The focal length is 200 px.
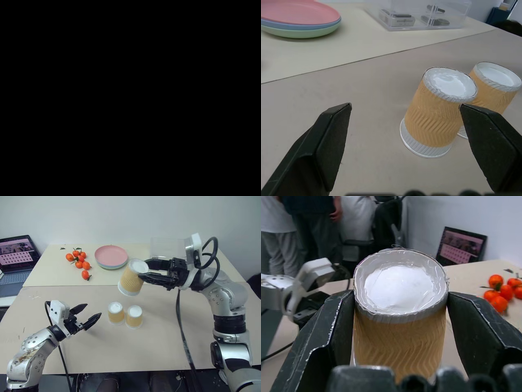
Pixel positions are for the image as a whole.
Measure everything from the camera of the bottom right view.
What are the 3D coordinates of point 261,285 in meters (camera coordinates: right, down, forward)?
(-0.209, -0.014, 0.314)

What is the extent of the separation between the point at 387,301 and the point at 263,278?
1.039 feet

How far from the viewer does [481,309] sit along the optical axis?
74 millimetres

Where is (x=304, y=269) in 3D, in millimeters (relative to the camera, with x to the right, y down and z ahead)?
(-128, -36, 288)

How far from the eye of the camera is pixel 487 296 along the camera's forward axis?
0.52m

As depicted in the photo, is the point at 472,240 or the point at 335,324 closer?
the point at 335,324

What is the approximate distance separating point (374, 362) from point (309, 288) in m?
0.23

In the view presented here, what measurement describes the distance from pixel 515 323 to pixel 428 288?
0.45 meters

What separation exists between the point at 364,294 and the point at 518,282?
584mm

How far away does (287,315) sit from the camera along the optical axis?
1.076 feet

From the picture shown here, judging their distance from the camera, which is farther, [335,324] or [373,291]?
[373,291]

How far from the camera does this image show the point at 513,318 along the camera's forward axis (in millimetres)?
480

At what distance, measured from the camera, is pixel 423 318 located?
0.304ft

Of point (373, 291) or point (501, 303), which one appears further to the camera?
point (501, 303)

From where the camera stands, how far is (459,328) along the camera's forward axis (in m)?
0.09

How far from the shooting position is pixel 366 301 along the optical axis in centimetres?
9.9

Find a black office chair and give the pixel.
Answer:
(389, 206)

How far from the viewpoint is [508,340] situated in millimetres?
62
